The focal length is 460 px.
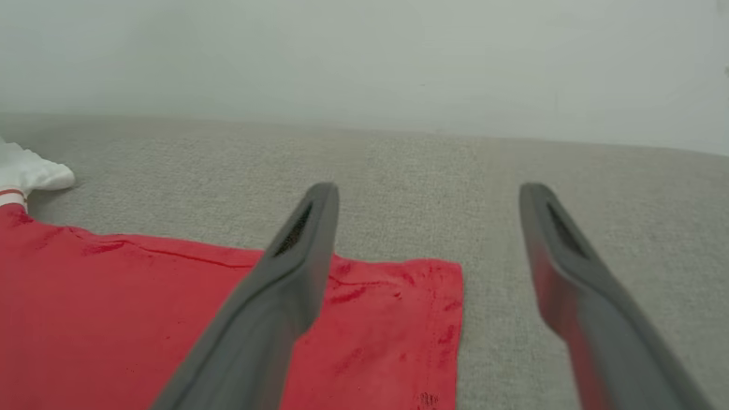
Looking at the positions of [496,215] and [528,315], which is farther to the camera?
[496,215]

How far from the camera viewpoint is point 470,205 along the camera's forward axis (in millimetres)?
312

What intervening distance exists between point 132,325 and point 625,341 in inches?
9.60

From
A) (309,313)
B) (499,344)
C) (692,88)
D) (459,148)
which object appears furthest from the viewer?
(692,88)

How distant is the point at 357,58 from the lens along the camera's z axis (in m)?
0.558

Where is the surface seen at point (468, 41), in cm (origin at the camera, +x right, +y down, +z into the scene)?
(12.0, -19.1, 51.6)

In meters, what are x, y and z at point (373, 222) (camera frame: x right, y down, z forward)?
(0.006, 0.011, 0.302)

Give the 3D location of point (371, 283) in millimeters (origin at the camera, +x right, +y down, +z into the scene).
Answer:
(4, 42, 256)

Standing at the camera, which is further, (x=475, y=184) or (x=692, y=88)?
(x=692, y=88)

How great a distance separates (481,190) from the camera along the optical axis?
1.074 feet

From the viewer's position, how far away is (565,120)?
1.792 feet

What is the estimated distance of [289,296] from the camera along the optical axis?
0.085 meters

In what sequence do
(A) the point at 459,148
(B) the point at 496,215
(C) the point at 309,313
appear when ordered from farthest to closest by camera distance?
(A) the point at 459,148 → (B) the point at 496,215 → (C) the point at 309,313

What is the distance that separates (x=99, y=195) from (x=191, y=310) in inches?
6.02

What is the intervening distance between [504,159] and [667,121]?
0.305 metres

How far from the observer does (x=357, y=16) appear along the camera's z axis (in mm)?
528

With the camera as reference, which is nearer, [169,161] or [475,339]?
[475,339]

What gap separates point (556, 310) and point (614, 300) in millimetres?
12

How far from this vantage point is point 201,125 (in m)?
0.455

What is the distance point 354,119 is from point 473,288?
1.307 feet

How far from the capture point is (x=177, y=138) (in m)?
0.428

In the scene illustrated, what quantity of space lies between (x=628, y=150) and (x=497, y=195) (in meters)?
0.151

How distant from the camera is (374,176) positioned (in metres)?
0.350
